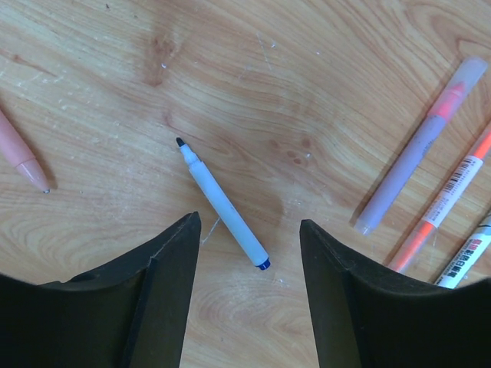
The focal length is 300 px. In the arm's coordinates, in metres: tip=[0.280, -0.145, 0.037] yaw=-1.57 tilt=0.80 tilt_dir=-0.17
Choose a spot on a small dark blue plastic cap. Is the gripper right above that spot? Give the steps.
Small dark blue plastic cap: at (265, 266)
Where the gripper would land: (243, 216)
Error right in the picture ≈ 0.013 m
Error up in the picture ≈ -0.029 m
Picture right, in the arm's axes = (cos(yaw), sin(yaw)) = (cos(-1.57), sin(-1.57)) = (0.001, -1.000)
Picture up, in the arm's axes = (-sin(yaw), cos(yaw)) = (1.000, 0.001)
Move = error right × picture right + error up × picture up = 0.013 × (0.001, -1.000) + (-0.029) × (1.000, 0.001) = (-0.029, -0.013) m
Target = tip + move = (0.280, -0.145) + (-0.029, -0.013) = (0.251, -0.158) m
Distance to move = √((-0.029)² + (-0.013)²) = 0.032 m
Lined up (within 0.02 m)? 0.032 ≥ 0.02, so no
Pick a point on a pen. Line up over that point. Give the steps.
Pen: at (471, 69)
Where the gripper would land: (243, 216)
Error right in the picture ≈ 0.128 m
Error up in the picture ≈ 0.086 m
Picture right, in the arm's axes = (cos(yaw), sin(yaw)) = (cos(-1.57), sin(-1.57)) = (0.001, -1.000)
Picture up, in the arm's axes = (-sin(yaw), cos(yaw)) = (1.000, 0.001)
Move = error right × picture right + error up × picture up = 0.128 × (0.001, -1.000) + 0.086 × (1.000, 0.001) = (0.086, -0.128) m
Target = tip + move = (0.280, -0.145) + (0.086, -0.128) = (0.366, -0.273) m
Distance to move = √(0.086² + (-0.128)²) = 0.154 m
Lined up to begin with (within 0.02 m)? 0.154 ≥ 0.02, so no
